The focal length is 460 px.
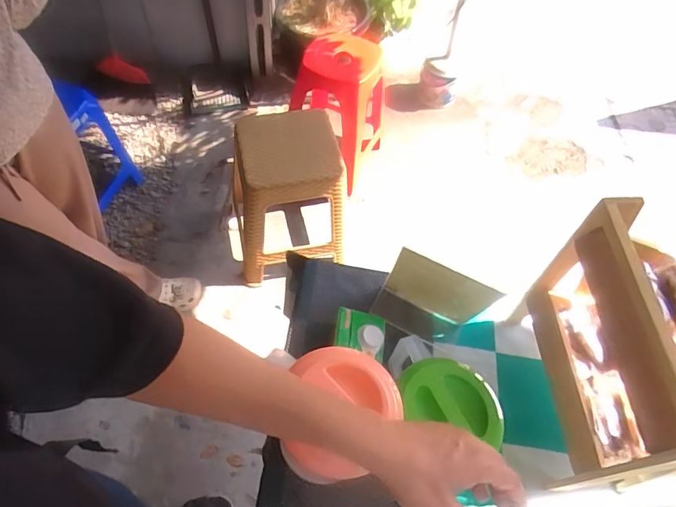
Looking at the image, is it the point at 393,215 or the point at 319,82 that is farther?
the point at 393,215

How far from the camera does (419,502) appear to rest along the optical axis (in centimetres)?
37.9

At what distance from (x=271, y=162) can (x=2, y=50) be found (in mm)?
632

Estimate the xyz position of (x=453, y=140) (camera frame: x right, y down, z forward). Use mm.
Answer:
(443, -443, 1872)

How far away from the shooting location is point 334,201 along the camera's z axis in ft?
4.23

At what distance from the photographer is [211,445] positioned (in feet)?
4.12

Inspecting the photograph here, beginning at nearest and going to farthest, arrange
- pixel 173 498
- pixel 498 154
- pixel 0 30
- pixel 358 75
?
pixel 0 30
pixel 173 498
pixel 358 75
pixel 498 154

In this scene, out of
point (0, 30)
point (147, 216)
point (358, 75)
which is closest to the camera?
point (0, 30)

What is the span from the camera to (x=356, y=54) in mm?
1504

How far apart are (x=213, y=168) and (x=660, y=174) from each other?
5.609 feet

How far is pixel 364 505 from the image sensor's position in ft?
2.10

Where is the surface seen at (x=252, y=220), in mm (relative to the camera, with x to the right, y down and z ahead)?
(-243, -93, 1288)

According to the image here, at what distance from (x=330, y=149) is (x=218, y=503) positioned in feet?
3.15

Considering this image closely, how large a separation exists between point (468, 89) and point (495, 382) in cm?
151.5

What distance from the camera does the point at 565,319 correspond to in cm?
72.9

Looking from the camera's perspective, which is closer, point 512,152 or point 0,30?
point 0,30

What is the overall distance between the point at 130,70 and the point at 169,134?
0.30 meters

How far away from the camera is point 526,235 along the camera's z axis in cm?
180.0

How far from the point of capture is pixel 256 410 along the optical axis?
38.1 centimetres

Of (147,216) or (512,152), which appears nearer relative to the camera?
(147,216)

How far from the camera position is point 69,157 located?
939 mm

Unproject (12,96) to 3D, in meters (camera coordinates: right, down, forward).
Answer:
(-0.551, -0.266, 0.732)

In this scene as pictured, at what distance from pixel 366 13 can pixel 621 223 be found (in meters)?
1.59
